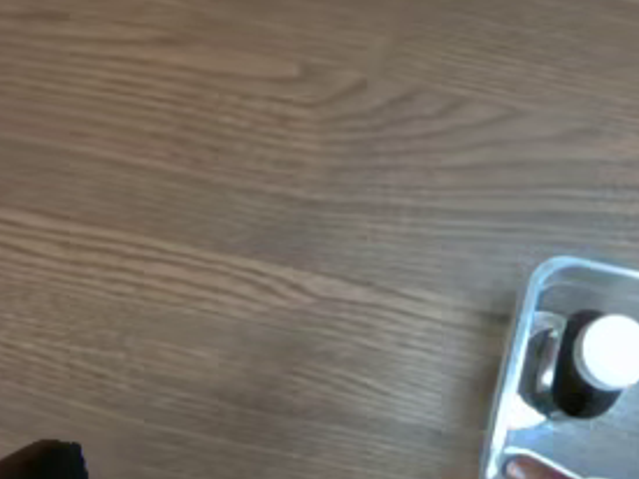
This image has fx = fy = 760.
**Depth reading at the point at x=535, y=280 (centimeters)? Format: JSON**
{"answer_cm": 41.5}

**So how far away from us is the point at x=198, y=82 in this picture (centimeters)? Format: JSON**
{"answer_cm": 46.4}

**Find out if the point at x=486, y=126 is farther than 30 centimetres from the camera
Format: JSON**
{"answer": true}

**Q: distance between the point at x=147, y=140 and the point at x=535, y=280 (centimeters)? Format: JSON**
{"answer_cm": 23.8}

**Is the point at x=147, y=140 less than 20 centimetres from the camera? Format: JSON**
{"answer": false}

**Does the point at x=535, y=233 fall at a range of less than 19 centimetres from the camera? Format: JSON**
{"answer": false}

